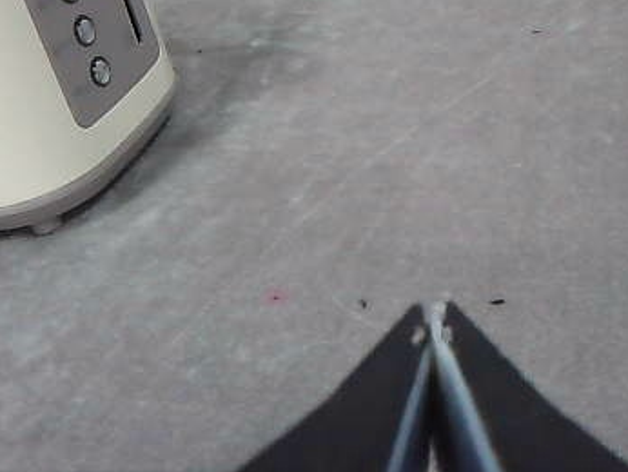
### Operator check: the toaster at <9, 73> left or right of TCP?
left

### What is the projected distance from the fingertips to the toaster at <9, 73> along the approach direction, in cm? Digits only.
22.9

